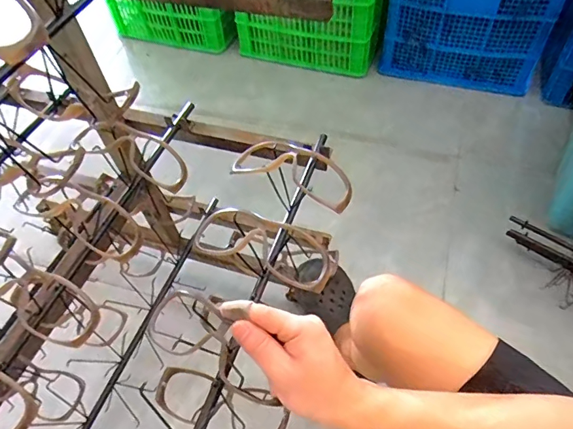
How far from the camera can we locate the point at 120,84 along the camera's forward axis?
6.030ft

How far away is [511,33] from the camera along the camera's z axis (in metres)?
1.741

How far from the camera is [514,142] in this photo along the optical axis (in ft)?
4.297

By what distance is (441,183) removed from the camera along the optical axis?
1.276 meters

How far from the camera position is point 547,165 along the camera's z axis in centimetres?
126.9

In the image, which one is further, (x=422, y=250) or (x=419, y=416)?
(x=422, y=250)

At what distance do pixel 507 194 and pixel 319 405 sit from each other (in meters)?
1.157

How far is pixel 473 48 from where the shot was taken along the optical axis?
1.682 meters

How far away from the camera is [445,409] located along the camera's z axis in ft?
1.194

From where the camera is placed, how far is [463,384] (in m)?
0.404

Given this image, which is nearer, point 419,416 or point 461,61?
point 419,416

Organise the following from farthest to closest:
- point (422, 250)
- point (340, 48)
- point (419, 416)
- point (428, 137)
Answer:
point (340, 48), point (428, 137), point (422, 250), point (419, 416)

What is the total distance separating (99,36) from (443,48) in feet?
4.374

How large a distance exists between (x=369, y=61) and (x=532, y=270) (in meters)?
0.971

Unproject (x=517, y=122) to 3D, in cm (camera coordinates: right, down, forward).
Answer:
(81.0, -32.3, 155.5)

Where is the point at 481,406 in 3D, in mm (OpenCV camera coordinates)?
(162, 159, 367)

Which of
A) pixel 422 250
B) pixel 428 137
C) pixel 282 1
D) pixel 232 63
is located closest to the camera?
pixel 282 1

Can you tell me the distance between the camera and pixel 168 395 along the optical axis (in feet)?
2.548

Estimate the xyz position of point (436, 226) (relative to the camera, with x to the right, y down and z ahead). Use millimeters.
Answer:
(405, 33, 1196)

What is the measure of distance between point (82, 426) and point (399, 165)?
1025 mm

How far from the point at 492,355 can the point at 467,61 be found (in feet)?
5.172

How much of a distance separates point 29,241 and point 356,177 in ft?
2.723
